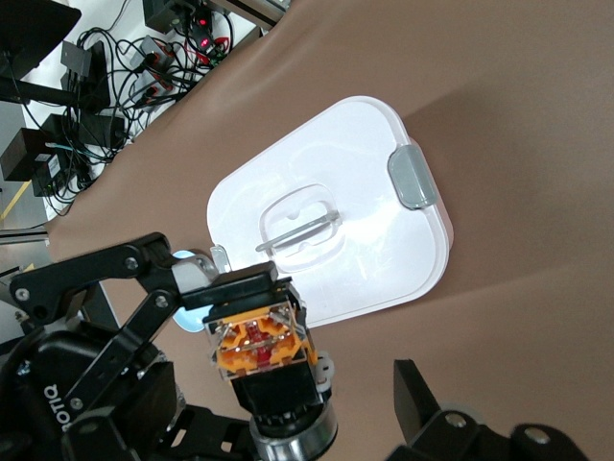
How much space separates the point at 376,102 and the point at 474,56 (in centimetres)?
18.1

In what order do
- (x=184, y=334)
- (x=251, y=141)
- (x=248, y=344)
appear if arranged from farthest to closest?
(x=184, y=334)
(x=251, y=141)
(x=248, y=344)

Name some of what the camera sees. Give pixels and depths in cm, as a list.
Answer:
- switch [261,337]: 17.5 cm

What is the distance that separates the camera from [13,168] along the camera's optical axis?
1.126 meters

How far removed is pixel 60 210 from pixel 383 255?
119.7 centimetres

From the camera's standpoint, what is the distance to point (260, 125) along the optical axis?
0.687 m

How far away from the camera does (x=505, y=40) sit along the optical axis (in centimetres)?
45.4

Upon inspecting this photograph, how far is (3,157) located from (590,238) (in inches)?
59.81

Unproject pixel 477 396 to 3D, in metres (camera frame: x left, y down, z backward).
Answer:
(-0.231, 0.226, -0.506)

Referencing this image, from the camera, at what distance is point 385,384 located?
1.915 feet

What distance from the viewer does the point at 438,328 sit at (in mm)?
530

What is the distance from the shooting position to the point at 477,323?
0.500 metres

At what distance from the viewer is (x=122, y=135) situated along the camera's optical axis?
0.948 metres

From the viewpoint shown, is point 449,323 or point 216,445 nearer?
point 216,445

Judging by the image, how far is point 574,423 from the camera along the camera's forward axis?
0.445 meters

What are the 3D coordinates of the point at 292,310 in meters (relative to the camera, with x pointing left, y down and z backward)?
(0.008, 0.037, -0.175)

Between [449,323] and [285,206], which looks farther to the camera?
[449,323]

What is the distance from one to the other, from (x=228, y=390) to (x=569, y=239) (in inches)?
27.04
